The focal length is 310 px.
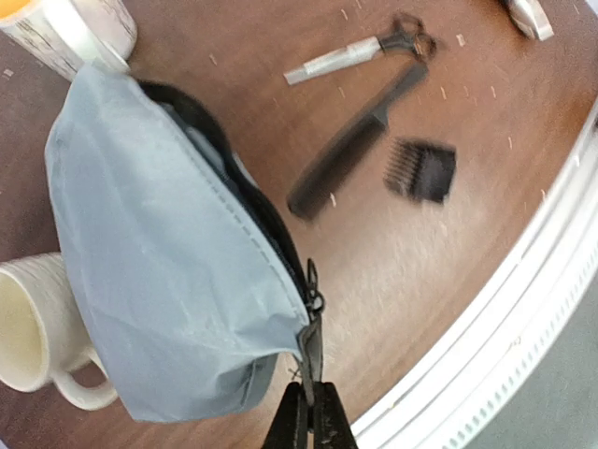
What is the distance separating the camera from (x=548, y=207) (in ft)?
0.88

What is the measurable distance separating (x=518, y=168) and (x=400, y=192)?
0.14 meters

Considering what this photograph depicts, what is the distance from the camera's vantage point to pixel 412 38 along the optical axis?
0.832 feet

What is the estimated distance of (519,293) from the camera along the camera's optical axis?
26.3cm

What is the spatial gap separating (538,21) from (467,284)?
323mm

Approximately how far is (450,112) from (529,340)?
0.805ft

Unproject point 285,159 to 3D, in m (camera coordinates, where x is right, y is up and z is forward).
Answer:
(-0.017, 0.059, 0.243)

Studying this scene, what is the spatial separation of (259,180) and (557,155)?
0.32m

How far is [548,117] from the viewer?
10.63 inches

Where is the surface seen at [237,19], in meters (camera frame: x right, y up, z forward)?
(-0.064, 0.198, 0.240)

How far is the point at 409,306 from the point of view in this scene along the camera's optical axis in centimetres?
25.2

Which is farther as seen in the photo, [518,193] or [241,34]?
[518,193]

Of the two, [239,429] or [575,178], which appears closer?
[239,429]

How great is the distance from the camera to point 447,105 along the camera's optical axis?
25.7cm

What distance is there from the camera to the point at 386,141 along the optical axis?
0.823ft

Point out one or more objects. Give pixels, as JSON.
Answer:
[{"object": "dark zip", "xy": [264, 217]}]

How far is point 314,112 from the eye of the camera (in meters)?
0.25
